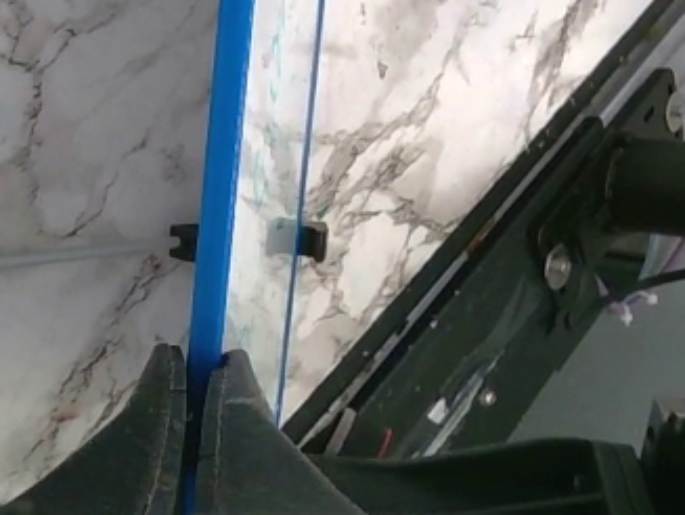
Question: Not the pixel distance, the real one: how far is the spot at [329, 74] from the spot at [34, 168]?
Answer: About 0.153 metres apart.

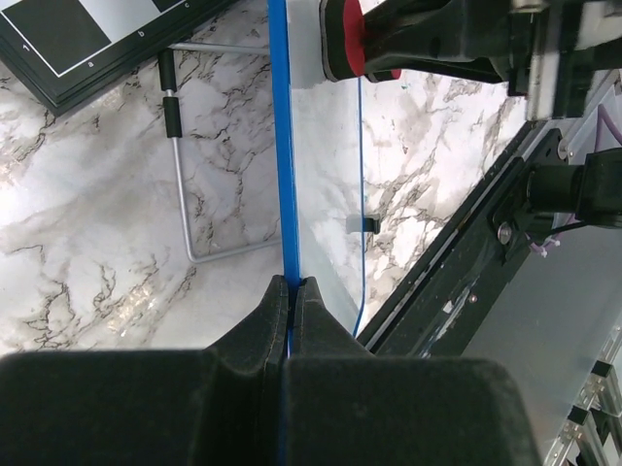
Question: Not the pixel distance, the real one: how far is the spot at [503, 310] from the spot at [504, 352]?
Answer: About 0.068 metres apart.

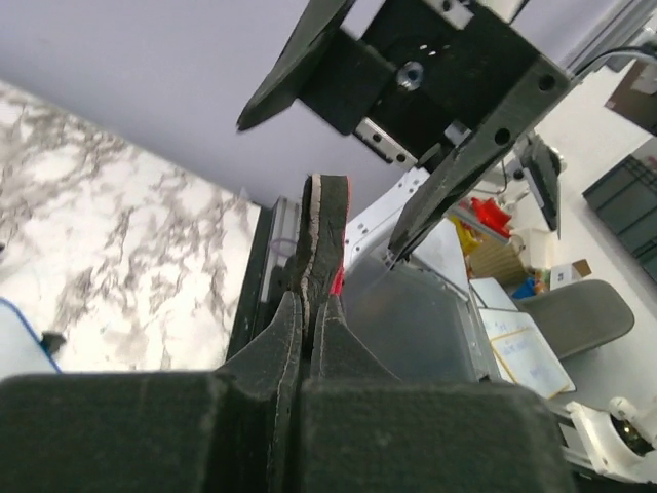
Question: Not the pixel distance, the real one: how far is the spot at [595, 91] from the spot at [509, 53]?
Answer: About 3.340 metres apart.

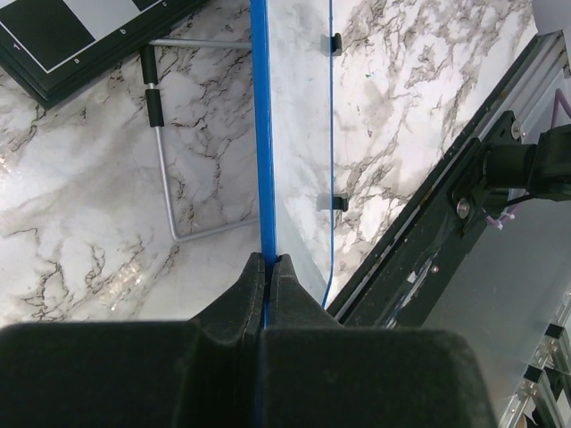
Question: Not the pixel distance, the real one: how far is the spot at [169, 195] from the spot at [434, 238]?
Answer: About 0.361 metres apart.

